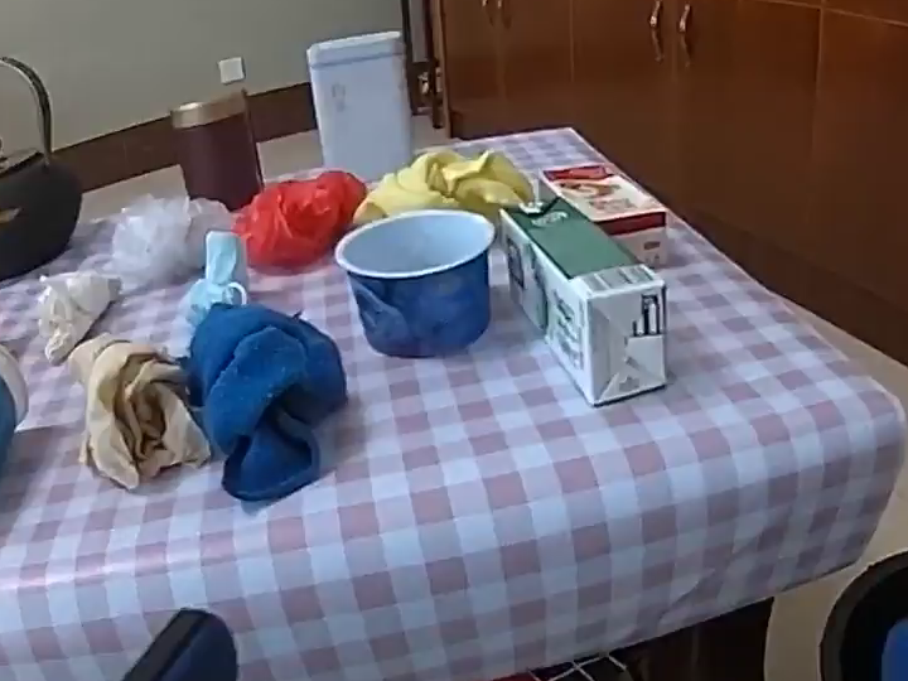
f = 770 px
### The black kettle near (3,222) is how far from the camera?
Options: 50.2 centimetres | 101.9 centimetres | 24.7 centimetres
50.2 centimetres

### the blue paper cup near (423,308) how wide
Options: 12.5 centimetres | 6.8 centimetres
6.8 centimetres

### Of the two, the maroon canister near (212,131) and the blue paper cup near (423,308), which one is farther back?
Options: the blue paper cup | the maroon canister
the maroon canister

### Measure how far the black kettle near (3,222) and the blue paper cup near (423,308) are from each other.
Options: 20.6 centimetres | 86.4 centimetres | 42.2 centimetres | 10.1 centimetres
42.2 centimetres

